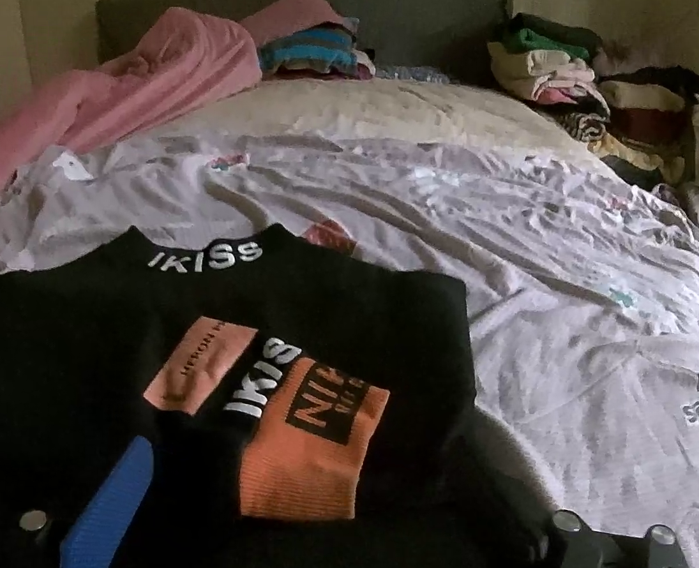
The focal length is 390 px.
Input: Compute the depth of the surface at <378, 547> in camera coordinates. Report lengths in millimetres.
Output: about 138 millimetres
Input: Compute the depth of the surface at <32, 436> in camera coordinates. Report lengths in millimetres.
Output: about 146 millimetres
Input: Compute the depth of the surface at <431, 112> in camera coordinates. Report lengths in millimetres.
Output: about 951 millimetres
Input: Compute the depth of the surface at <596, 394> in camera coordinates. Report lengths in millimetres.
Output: about 219 millimetres
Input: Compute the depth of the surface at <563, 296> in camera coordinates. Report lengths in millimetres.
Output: about 302 millimetres
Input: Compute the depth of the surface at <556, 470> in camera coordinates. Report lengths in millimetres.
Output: about 175 millimetres
